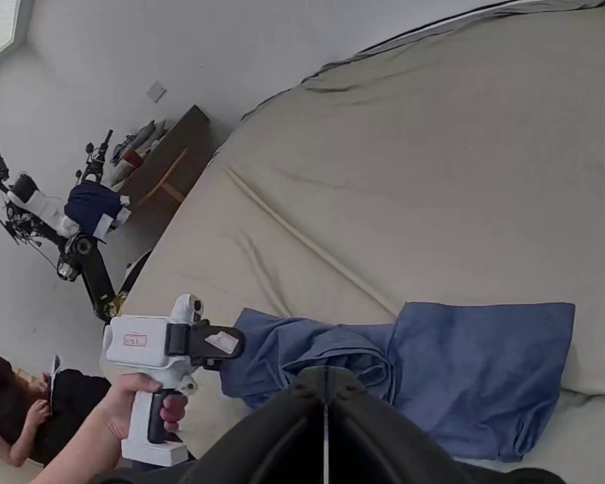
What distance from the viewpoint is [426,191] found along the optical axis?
16.96 inches

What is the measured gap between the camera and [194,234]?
3.045 feet

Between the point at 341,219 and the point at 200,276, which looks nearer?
the point at 341,219

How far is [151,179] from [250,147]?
70.1 cm

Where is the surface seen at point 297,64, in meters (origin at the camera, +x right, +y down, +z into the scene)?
(-0.038, -0.875, 1.311)

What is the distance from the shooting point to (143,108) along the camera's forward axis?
1.84 meters

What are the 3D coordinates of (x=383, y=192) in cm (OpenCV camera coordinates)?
(13.8, -8.5, 49.1)

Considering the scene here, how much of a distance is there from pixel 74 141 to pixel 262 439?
2.67 m

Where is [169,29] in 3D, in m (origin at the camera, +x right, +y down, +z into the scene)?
(-0.750, -1.161, 1.276)

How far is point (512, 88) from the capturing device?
17.30 inches

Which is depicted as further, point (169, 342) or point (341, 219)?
point (341, 219)

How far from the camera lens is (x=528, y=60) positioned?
45.5 centimetres

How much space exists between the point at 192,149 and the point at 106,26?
1044 mm

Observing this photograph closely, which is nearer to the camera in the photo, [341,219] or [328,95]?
[341,219]

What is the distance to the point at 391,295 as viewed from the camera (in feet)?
1.20

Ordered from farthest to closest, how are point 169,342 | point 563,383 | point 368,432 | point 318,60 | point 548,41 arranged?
point 318,60 > point 548,41 > point 169,342 > point 563,383 > point 368,432

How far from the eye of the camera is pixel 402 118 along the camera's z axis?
1.968 ft

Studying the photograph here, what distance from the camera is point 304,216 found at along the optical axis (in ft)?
1.95

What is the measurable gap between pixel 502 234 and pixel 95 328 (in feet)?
7.76

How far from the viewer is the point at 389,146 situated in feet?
1.85

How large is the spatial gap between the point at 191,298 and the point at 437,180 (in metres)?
0.41

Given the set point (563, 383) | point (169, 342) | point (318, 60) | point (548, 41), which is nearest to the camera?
point (563, 383)

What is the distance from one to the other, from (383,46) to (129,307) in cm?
140.0
